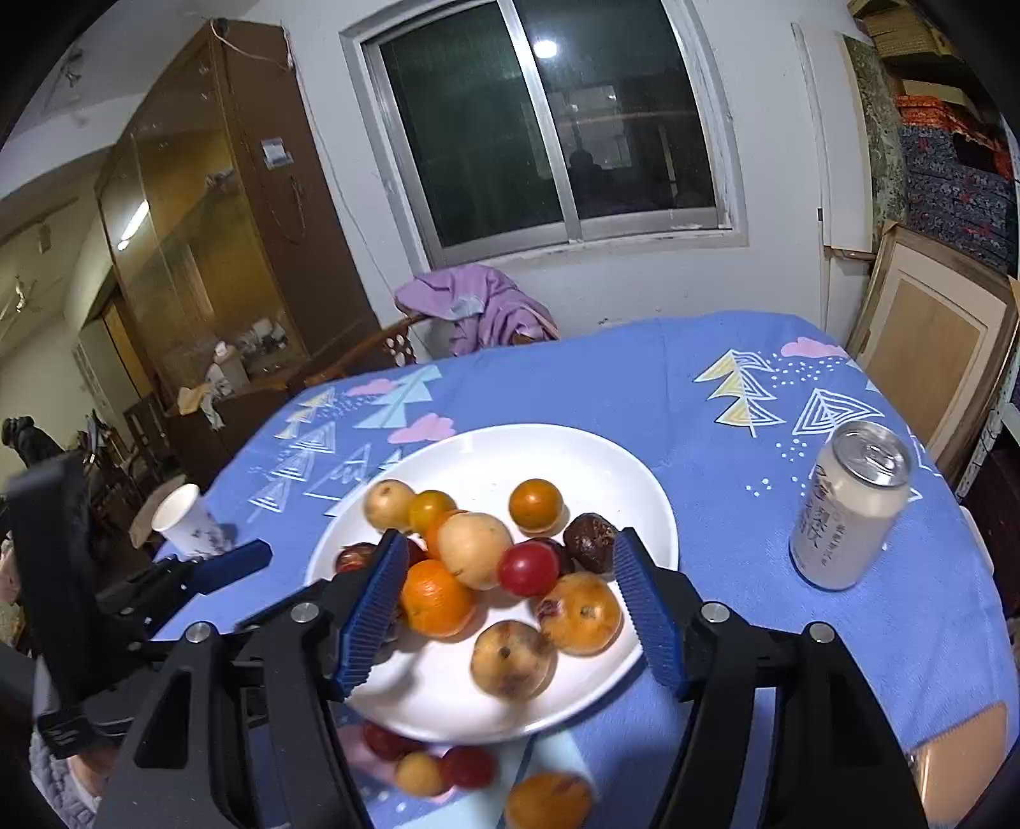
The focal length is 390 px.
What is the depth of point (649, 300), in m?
1.191
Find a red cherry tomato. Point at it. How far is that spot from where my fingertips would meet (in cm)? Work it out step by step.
Where the fingertips would meet: at (516, 543), depth ≈ 12.9 cm
Red cherry tomato: at (529, 568), depth ≈ 18.6 cm
Forward = object depth - fingertip depth = 18.6 - 12.9 = 5.7 cm
Right of the fingertips ≈ 0.7 cm
Down from the fingertips ≈ 2.9 cm
Distance = sqrt(forward^2 + right^2 + down^2) = sqrt(5.7^2 + 0.7^2 + 2.9^2) = 6.4 cm
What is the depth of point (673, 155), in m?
0.982
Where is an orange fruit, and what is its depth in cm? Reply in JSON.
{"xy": [437, 606], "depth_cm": 20.1}
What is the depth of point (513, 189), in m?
1.195
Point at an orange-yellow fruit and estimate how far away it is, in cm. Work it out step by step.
Pixel: (536, 502)
Opposite edges: (517, 524), (555, 486)
Apparent span = sqrt((555 - 517)^2 + (524 - 486)^2) = 54 px
Physical span ≈ 3.6 cm
Depth = focal length * physical span / apparent span = 390 * 3.6 / 54 = 26.0 cm
